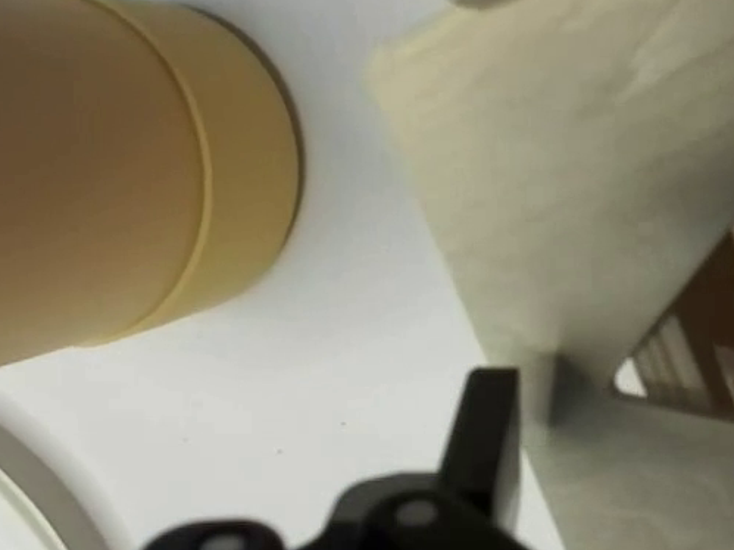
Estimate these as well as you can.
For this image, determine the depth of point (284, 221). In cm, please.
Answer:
32.7 centimeters
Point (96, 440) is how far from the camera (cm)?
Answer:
38.6 centimeters
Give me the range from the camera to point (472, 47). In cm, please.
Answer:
16.6 centimeters
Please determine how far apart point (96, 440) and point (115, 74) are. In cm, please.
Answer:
15.7 centimeters
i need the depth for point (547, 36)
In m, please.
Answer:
0.160 meters
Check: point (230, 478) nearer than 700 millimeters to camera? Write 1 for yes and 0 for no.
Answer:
1
